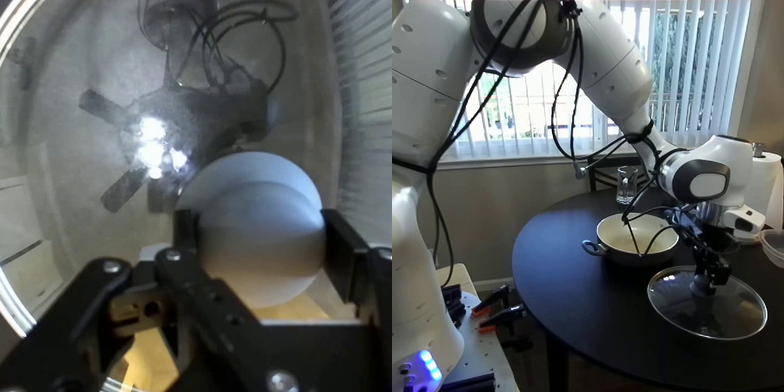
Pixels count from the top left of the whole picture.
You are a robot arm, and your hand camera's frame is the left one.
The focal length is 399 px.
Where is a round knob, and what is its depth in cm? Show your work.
Pixel: (264, 245)
Endpoints: (228, 156), (291, 299)
Size in the image = √((291 − 228)² + (299 − 156)²) = 156 px
Real size ≈ 6.2 cm
Depth = focal length × real size ÷ size in the image = 399 × 6.2 ÷ 156 = 15.9 cm
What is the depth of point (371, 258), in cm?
12.4
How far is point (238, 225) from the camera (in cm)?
14.8
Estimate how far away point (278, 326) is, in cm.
8.4
